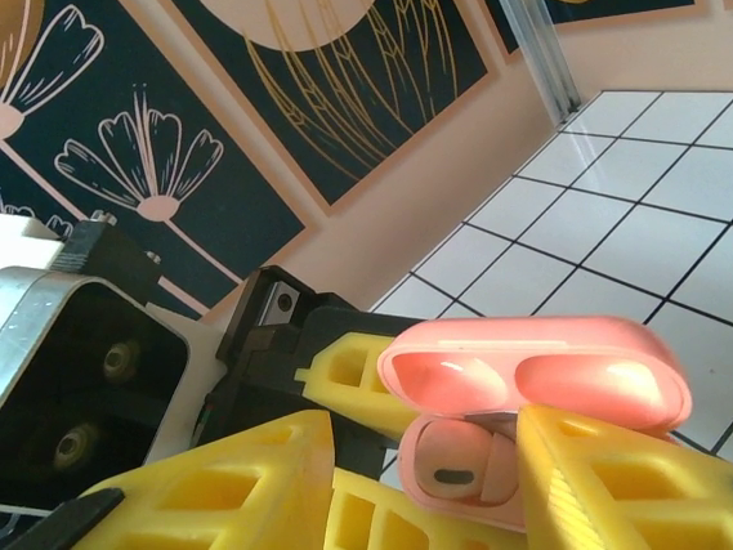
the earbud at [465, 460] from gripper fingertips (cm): 1.9
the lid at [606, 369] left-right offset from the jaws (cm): right 3.2
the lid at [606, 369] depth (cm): 8.8
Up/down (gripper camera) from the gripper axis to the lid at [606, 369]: up
